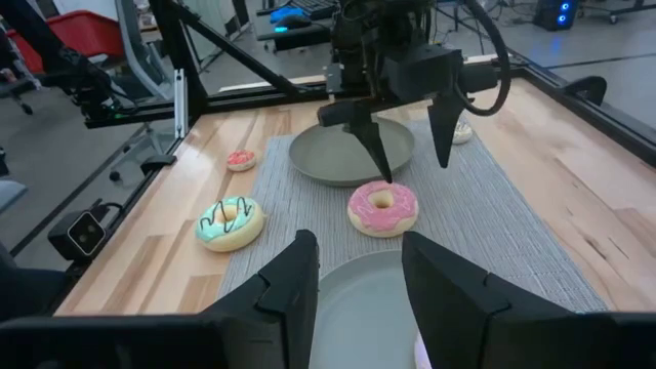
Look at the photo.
Operator: distance gripper fingertips→the donut @ (381, 208)? Reply in plain English.
Robot: roughly 28.4 centimetres
